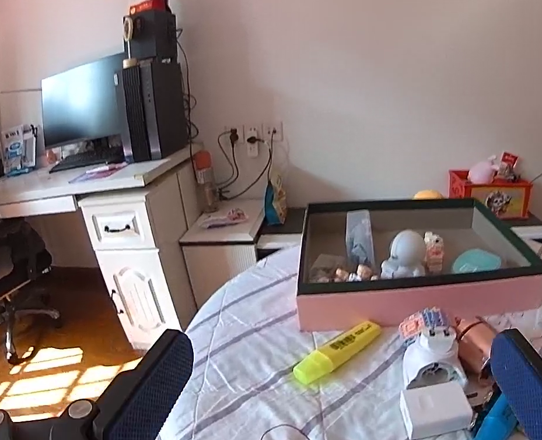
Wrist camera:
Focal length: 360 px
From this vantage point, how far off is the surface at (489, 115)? 1.33 m.
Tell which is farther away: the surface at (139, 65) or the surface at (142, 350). The surface at (142, 350).
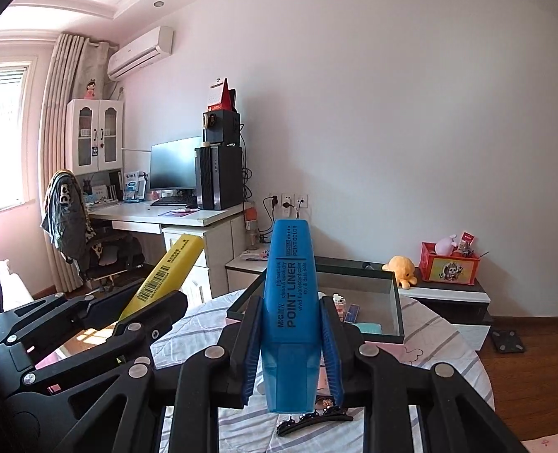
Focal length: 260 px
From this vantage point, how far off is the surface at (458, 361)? 0.29 m.
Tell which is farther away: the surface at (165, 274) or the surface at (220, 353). The surface at (165, 274).
